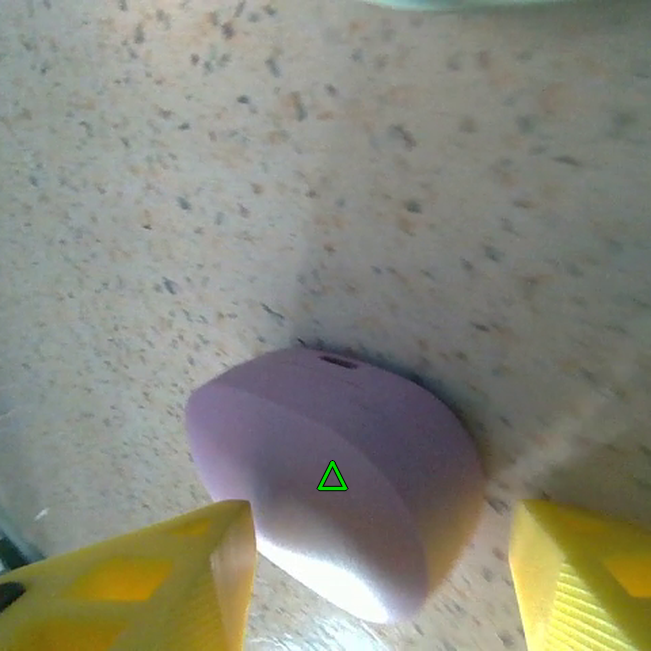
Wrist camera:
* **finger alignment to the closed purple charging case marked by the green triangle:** 0.8 cm left, then 1.6 cm up
